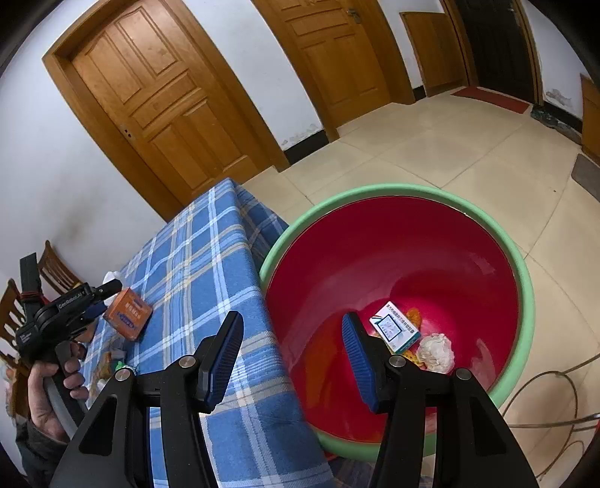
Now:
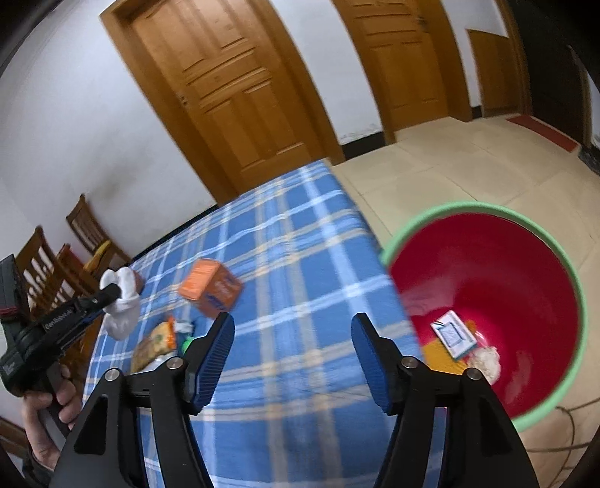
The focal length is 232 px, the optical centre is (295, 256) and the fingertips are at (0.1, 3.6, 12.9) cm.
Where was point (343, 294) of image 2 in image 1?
[218, 310]
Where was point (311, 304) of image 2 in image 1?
[194, 323]
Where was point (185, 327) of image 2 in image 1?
[119, 354]
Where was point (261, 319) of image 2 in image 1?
[164, 340]
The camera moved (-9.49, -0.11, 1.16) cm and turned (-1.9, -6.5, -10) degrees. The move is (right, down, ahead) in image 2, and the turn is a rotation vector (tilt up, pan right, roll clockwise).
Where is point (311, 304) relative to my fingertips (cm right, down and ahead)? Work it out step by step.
Same point in image 1: (194, 323)
Lens distortion: too large to triangulate
Depth ≈ 20.1 cm
Right of the camera = (x − centre x) × depth / focal length = (311 − 295) × 20.1 / 232 = 1.4 cm
Down from the camera = (y − centre y) × depth / focal length = (304 − 256) × 20.1 / 232 = 4.2 cm
Offset = (right, down, depth) − fingertips = (1.4, 4.2, 20.1) − (0.1, 3.6, 12.9) = (1.3, 0.6, 7.2) cm
Between the fingers? no
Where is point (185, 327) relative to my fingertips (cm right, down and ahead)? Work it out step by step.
Same point in image 1: (119, 354)
Lens distortion: too large to triangulate
Depth ≈ 22.7 cm
Right of the camera ≈ -12.0 cm
Down from the camera ≈ 7.8 cm
Offset = (right, down, depth) − fingertips = (-12.0, 7.8, 22.7) − (0.1, 3.6, 12.9) = (-12.1, 4.2, 9.8) cm
Between the fingers? no
